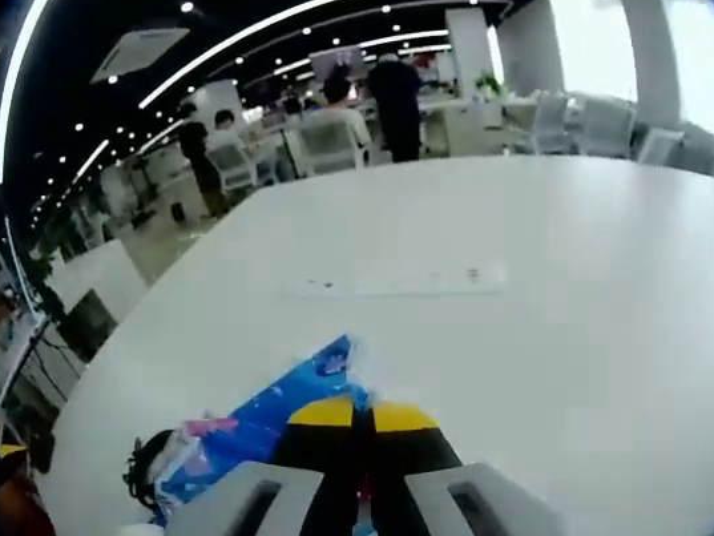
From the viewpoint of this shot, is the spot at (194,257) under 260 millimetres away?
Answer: no
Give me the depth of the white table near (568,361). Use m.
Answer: 0.204
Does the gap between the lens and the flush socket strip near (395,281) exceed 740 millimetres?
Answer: no
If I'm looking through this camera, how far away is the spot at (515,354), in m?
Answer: 0.233
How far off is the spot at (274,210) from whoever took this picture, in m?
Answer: 0.742
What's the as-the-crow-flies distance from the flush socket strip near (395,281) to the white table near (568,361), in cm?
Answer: 23.7
